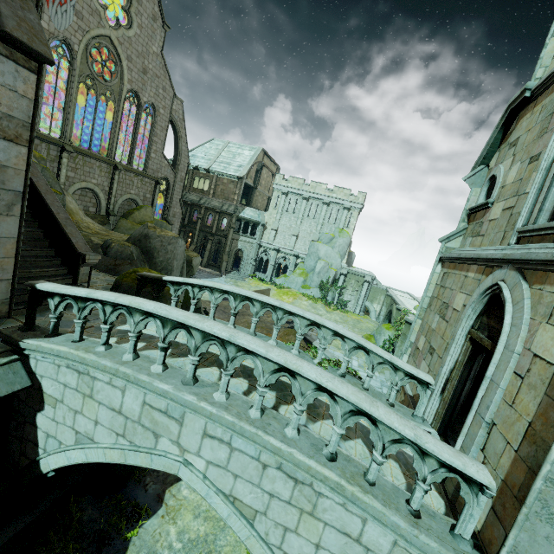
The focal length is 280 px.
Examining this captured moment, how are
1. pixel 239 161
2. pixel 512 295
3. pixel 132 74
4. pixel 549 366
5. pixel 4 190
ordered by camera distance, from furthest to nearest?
pixel 239 161
pixel 132 74
pixel 4 190
pixel 512 295
pixel 549 366

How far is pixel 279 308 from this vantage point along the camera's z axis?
7.65 metres

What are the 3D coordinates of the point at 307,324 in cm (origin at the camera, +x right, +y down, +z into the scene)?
(83, 128, 750)

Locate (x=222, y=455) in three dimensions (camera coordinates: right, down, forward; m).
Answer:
(-0.92, 3.04, 4.71)

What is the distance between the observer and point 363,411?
13.6 ft

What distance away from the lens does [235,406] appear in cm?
475

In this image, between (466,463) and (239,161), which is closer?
(466,463)

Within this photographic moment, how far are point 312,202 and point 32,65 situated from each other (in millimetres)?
38001

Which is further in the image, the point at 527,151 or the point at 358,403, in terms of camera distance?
the point at 527,151

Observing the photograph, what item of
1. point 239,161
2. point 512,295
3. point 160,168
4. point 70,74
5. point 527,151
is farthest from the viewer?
point 239,161

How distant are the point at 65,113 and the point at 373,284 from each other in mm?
38053

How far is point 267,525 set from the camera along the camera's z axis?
180 inches

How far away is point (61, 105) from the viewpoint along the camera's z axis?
3419 centimetres

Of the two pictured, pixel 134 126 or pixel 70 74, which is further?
pixel 134 126

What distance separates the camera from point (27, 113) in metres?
6.05

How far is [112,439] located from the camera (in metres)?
5.39

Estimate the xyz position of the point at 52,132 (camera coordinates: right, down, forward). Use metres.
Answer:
(-28.41, -18.23, 35.03)

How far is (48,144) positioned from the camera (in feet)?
68.2

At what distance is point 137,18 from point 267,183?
97.2ft

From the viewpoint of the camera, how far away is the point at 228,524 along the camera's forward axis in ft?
15.6

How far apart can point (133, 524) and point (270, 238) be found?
3742 centimetres

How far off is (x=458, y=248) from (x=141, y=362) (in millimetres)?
9822

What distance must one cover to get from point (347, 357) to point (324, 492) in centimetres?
342
